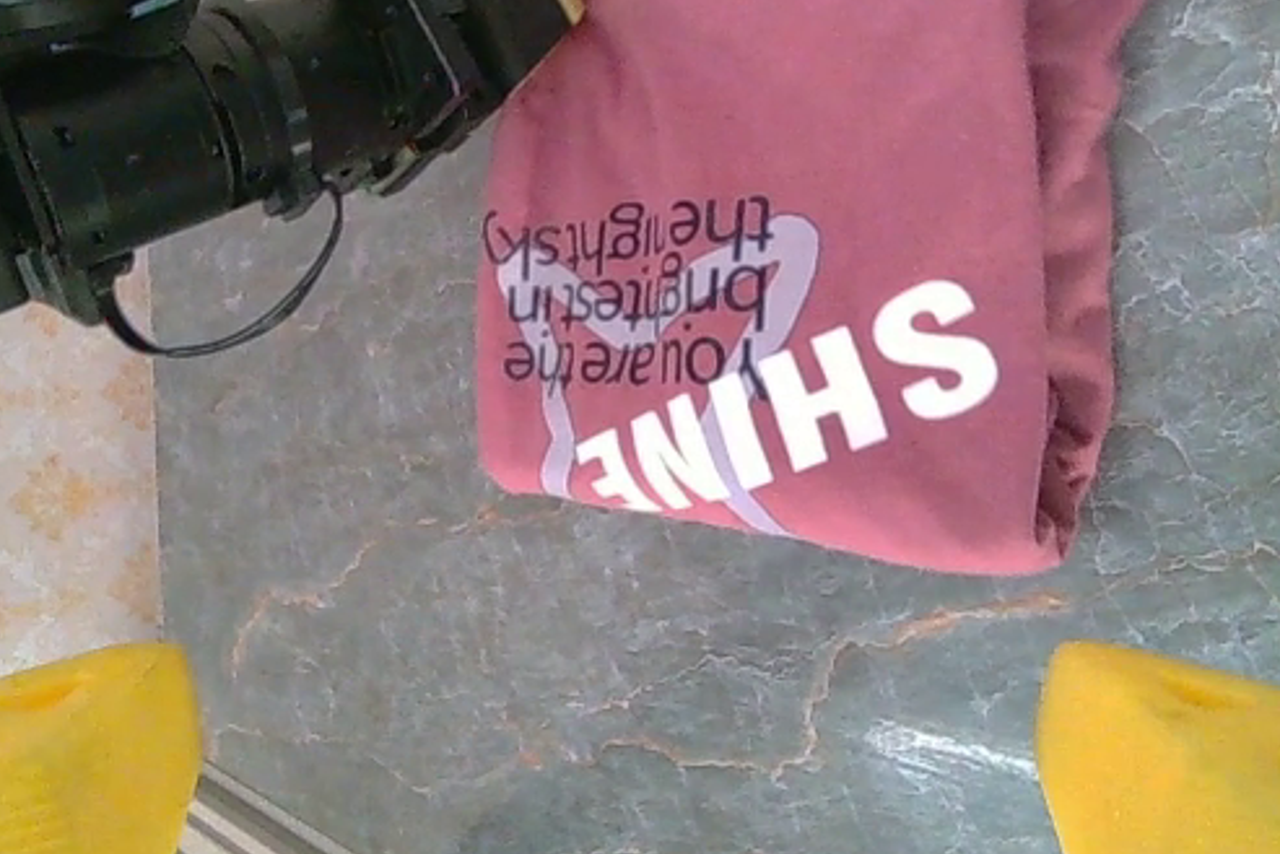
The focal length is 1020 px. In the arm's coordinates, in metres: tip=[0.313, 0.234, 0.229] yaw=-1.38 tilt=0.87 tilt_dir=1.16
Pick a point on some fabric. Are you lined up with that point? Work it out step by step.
Fabric: at (795, 227)
Going straight down, the gripper lands at: (1223, 450)
Offset right in the image ~ -0.098 m
Offset up in the image ~ 0.058 m
Image right, in the arm's axes = (cos(yaw), sin(yaw)) = (cos(-1.38), sin(-1.38)) = (0.190, -0.982)
Image up, in the arm's axes = (-sin(yaw), cos(yaw)) = (0.982, 0.190)
Move = offset right * image right + offset up * image up = -0.098 * (0.190, -0.982) + 0.058 * (0.982, 0.190) = (0.038, 0.107) m
New position = tip + move = (0.313, 0.234) + (0.038, 0.107) = (0.351, 0.341) m
Length of the move = sqrt(0.038**2 + 0.107**2) = 0.114 m
Lined up (within 0.02 m)? 0.114 >= 0.02, so no
